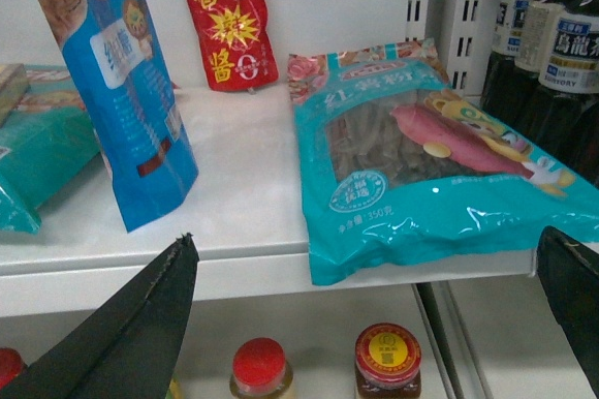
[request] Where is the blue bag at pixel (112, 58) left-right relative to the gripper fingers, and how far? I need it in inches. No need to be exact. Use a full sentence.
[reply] I need to move sideways to line up with the blue bag at pixel (112, 58), and the move is 6 inches to the left.
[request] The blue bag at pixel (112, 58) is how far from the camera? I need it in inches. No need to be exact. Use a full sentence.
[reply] Seen from the camera, the blue bag at pixel (112, 58) lies at a depth of 10 inches.
